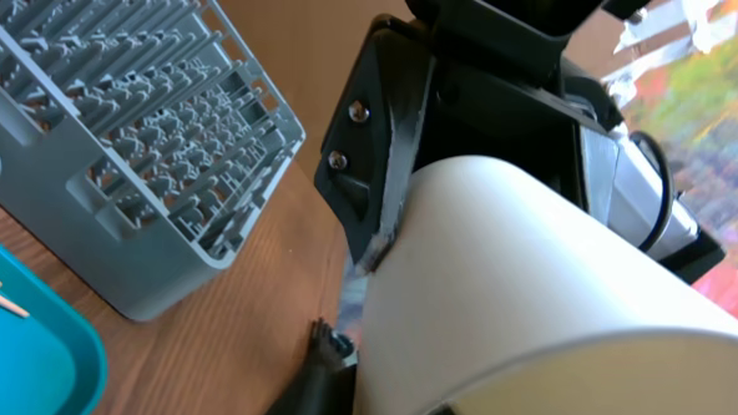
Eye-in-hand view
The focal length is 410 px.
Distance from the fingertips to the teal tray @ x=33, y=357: 30.4 centimetres.
